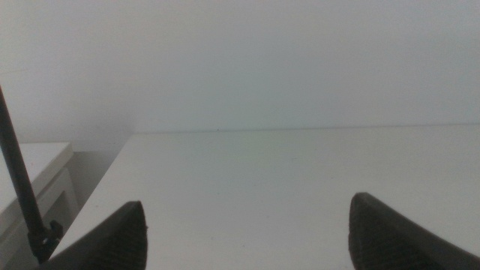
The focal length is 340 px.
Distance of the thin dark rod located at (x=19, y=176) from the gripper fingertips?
The thin dark rod located at (x=19, y=176) is 42.7 cm away.
